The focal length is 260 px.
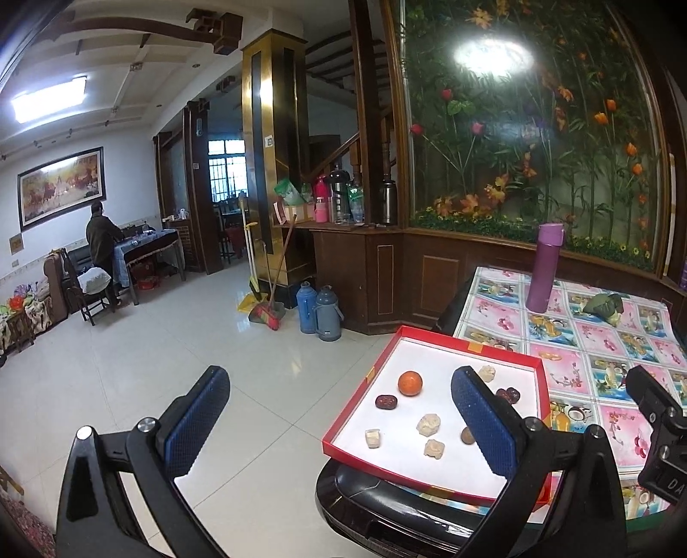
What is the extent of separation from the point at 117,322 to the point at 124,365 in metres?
0.993

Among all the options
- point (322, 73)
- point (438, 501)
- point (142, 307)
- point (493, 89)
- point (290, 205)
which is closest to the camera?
point (438, 501)

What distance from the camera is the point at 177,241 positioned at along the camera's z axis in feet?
10.131

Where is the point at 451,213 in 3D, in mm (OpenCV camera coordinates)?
(650, -450, 1423)

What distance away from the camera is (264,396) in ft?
4.383

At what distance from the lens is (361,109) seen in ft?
4.574

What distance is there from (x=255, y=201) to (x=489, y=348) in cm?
218.4

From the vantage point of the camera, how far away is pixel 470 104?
1087mm

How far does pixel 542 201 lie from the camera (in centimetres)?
110.2

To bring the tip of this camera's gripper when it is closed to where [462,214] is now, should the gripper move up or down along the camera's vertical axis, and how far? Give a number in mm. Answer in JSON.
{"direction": "up", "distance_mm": 473}

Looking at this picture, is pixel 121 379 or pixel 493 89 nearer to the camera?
pixel 493 89

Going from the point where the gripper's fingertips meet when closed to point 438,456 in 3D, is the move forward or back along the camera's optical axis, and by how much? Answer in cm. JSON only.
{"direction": "forward", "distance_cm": 10.3}

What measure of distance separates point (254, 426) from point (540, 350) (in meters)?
1.232

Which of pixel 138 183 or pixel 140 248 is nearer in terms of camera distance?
pixel 140 248

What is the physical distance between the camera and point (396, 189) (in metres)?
1.577

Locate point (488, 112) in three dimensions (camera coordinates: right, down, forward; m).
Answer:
(0.823, -0.987, 1.053)

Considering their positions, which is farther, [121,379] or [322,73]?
[322,73]

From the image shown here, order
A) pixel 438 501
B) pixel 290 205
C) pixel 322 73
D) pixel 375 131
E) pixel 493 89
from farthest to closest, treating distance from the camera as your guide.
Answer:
1. pixel 322 73
2. pixel 290 205
3. pixel 375 131
4. pixel 493 89
5. pixel 438 501

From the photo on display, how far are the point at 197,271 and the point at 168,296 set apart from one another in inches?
33.14

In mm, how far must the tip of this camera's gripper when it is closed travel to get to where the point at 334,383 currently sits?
1383

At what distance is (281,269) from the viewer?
2187 mm

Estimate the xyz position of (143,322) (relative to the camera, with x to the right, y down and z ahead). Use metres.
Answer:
(-2.009, 0.329, 2.132)

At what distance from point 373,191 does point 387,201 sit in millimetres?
112

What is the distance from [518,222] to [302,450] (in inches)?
64.20

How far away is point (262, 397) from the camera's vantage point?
52.35 inches

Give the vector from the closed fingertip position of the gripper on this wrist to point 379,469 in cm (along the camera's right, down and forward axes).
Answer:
(3.7, 13.9, 8.1)

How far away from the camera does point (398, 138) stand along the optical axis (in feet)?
4.548
